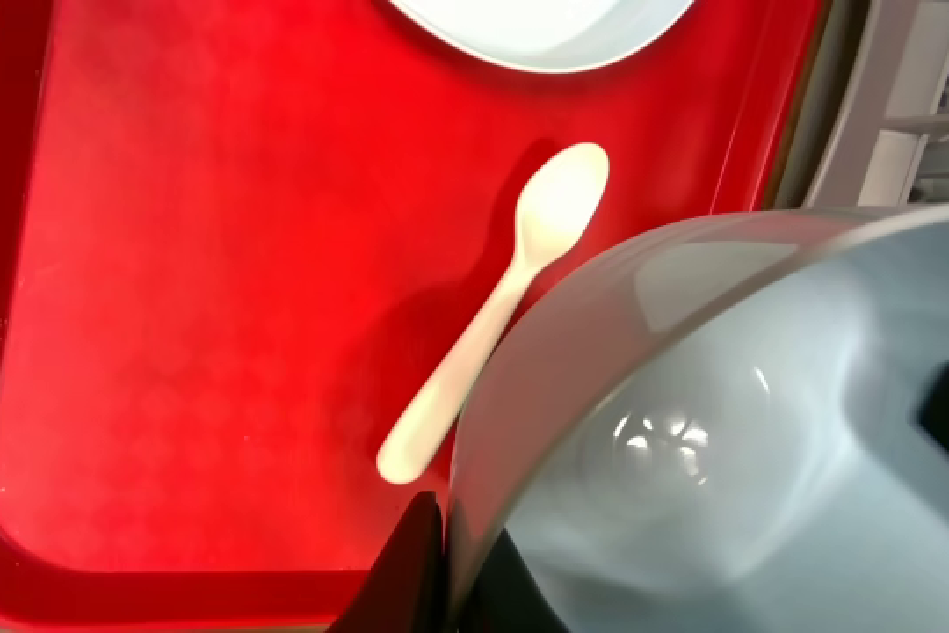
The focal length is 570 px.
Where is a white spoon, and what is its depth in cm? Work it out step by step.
Position in the image: (563, 192)
Endpoints: (404, 482), (589, 144)
Span in pixels = √((589 − 404)² + (482 − 144)²) = 385 px
Actual span ≈ 15.6 cm
Depth = focal length × actual span ÷ span in pixels = 570 × 15.6 ÷ 385 = 23.1 cm
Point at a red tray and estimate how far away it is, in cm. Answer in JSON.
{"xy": [241, 166], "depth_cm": 19.3}
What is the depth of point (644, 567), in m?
0.129
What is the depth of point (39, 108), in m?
0.168
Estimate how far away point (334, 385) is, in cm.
22.1
